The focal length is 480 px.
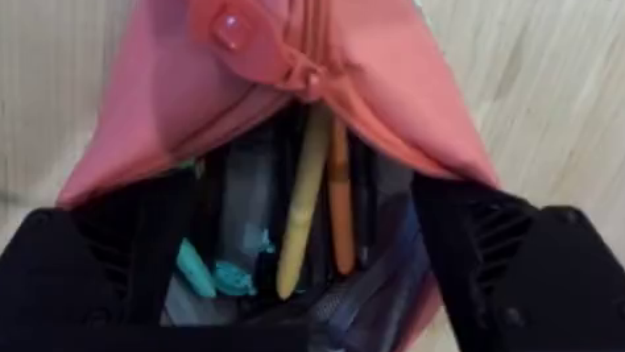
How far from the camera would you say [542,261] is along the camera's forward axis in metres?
0.12

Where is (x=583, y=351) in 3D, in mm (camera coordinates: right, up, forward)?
(54, -35, 100)

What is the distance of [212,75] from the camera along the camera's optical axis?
0.446ft

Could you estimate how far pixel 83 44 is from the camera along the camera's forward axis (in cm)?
19.3

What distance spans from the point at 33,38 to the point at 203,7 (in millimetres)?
106

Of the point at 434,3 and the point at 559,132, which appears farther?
the point at 559,132

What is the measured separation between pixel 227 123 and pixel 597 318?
0.336 ft

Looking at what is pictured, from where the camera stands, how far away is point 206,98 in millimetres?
137

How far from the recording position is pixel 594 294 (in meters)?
0.11

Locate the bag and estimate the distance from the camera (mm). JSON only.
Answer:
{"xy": [296, 87], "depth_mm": 130}

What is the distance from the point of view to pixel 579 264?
12.0cm

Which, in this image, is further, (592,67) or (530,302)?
(592,67)

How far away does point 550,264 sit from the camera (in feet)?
0.40

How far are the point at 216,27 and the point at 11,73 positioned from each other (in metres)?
0.12

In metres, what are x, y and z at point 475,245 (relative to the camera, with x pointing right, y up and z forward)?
(0.044, -0.019, 0.133)

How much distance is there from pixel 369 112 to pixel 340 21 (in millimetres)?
27

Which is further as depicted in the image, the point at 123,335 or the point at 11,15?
the point at 11,15

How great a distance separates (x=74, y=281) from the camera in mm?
113
